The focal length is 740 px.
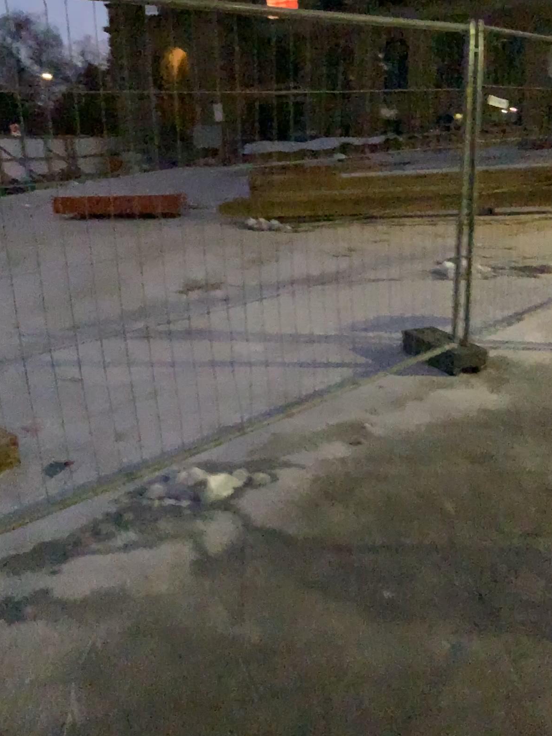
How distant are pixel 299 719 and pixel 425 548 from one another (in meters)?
0.95

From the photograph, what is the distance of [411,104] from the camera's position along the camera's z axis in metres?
3.80

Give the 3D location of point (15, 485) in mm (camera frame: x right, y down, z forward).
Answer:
(-1138, 513, 3235)

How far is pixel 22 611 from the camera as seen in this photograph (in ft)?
8.00

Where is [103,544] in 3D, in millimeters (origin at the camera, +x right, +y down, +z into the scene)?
(-661, 677, 2835)

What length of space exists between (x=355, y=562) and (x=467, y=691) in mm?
700

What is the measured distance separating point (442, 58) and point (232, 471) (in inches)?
94.3

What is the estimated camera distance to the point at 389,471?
3.33 m

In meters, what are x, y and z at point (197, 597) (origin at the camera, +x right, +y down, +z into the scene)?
(-0.26, 0.77, 2.48)

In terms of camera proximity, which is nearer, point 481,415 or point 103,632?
point 103,632

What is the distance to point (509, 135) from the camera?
15.0 feet

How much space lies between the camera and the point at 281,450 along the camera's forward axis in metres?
3.61

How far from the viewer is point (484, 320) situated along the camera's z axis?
15.6ft

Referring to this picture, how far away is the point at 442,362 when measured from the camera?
14.8ft

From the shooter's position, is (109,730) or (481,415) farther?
(481,415)

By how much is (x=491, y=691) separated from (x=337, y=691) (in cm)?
41

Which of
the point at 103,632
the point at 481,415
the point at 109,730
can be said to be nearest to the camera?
the point at 109,730

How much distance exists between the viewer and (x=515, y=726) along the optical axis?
6.19ft

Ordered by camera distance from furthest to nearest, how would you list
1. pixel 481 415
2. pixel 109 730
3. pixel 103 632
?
pixel 481 415
pixel 103 632
pixel 109 730

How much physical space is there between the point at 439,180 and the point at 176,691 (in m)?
3.04

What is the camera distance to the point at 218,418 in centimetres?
399

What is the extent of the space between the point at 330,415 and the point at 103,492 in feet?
4.39
